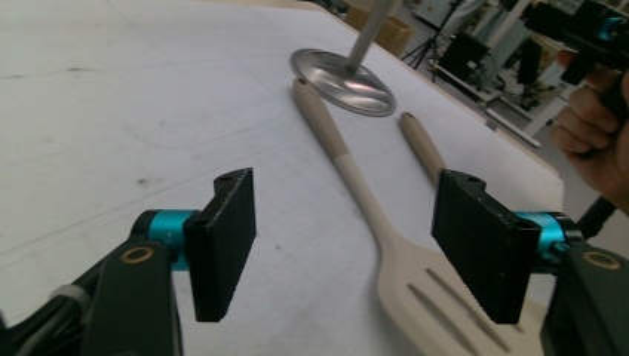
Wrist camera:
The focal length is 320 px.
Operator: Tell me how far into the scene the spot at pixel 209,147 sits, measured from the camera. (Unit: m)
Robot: I'd estimate 0.233 m.
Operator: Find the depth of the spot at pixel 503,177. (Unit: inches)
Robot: Looks like 15.7 in.
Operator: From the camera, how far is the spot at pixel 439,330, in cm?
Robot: About 19.8 cm from the camera.
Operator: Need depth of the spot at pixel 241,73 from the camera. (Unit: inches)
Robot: The camera is 12.8 in from the spot at pixel 241,73.
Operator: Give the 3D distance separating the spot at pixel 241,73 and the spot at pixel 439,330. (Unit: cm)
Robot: Roughly 28.1 cm.
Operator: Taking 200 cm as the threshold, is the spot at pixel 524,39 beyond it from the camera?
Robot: yes
